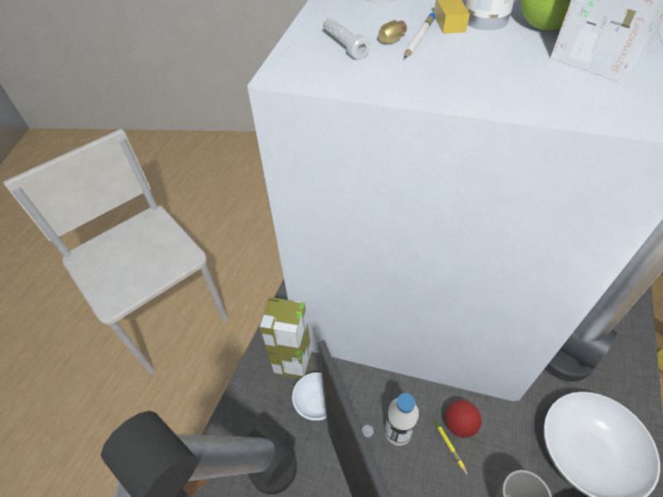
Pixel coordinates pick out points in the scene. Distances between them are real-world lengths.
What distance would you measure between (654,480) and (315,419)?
0.584 metres

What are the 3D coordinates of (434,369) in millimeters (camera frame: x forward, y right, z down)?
(886, 202, 236)

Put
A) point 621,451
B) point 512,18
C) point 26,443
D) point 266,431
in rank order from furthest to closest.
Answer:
point 26,443
point 621,451
point 266,431
point 512,18

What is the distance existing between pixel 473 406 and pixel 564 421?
7.34 inches

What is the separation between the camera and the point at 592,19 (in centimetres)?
46.8

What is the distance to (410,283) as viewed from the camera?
694 millimetres

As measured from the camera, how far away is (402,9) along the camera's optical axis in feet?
2.009

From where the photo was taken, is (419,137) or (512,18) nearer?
(419,137)

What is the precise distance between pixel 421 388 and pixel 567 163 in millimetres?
593

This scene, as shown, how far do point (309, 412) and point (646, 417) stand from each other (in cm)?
65.1

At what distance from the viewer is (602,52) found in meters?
0.479

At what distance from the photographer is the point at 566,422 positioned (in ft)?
2.828

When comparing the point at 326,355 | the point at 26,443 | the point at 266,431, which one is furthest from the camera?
the point at 26,443

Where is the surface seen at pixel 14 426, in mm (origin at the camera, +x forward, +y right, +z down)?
(1829, -1282, 719)

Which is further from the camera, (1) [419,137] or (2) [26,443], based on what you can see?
(2) [26,443]

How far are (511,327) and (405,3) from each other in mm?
504

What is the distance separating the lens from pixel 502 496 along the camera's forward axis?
70.2 cm

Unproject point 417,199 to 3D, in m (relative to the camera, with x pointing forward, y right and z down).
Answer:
(0.558, 0.106, -0.061)

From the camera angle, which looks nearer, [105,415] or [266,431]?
[266,431]

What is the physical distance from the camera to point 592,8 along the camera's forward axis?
0.463m

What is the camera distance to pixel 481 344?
770mm

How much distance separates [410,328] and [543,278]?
25.8cm

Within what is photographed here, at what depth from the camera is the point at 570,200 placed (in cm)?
49.7
